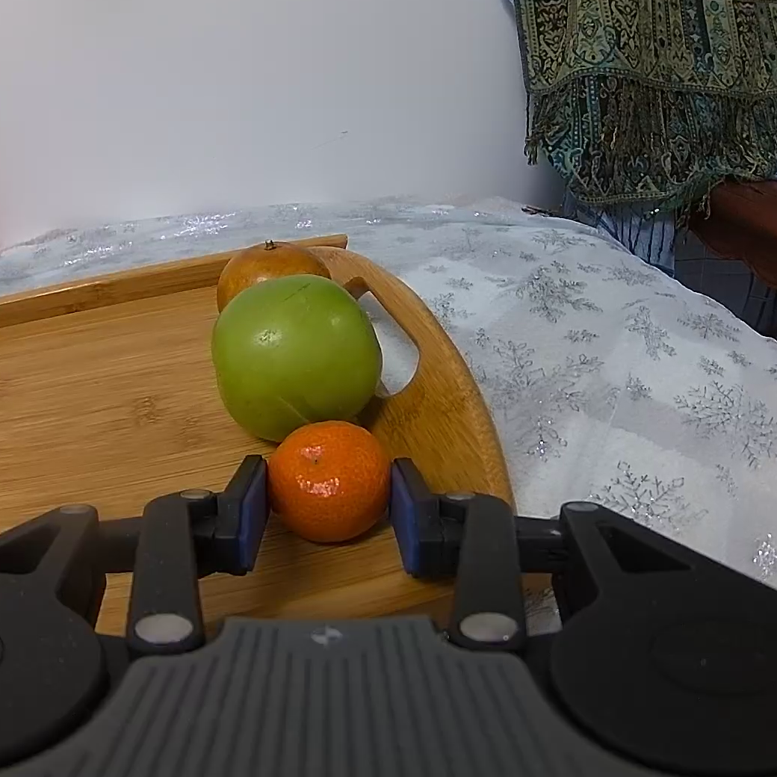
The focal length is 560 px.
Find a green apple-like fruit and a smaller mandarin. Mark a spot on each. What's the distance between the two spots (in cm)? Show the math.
Green apple-like fruit: at (295, 356), depth ≈ 17.4 cm
Smaller mandarin: at (330, 480), depth ≈ 13.3 cm
Gap across the image ≈ 3.1 cm
Depth gap = 17.4 - 13.3 = 4.1 cm
Distance = √(gap across the image² + depth gap²) = √(3.1² + 4.1²) = 5.1 cm
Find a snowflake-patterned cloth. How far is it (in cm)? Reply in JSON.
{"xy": [672, 382], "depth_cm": 23.5}
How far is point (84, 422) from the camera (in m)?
0.218
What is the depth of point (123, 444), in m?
0.205
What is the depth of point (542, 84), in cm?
56.0
